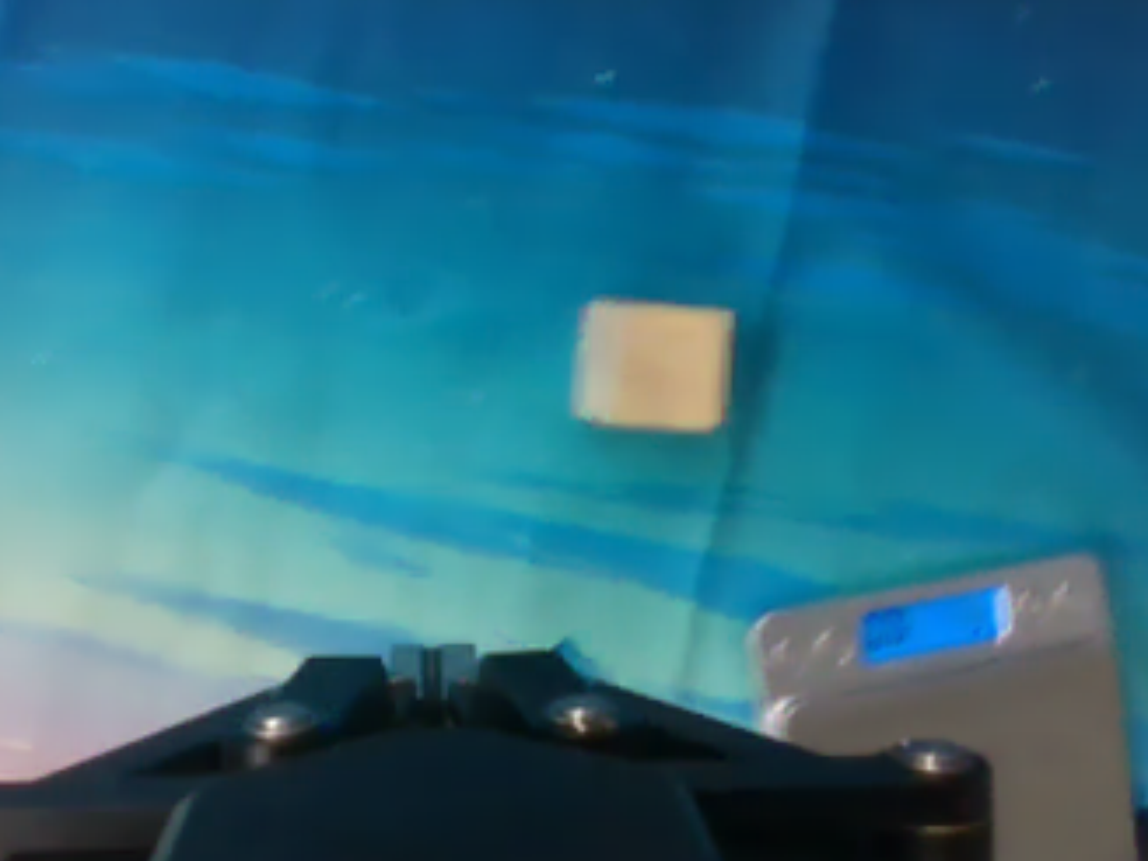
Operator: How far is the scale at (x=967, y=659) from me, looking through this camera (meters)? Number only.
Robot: 0.455
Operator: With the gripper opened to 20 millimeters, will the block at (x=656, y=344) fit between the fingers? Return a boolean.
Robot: false
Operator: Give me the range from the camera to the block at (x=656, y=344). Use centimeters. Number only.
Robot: 44.0
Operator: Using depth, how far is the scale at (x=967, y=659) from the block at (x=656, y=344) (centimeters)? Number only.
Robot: 13.0
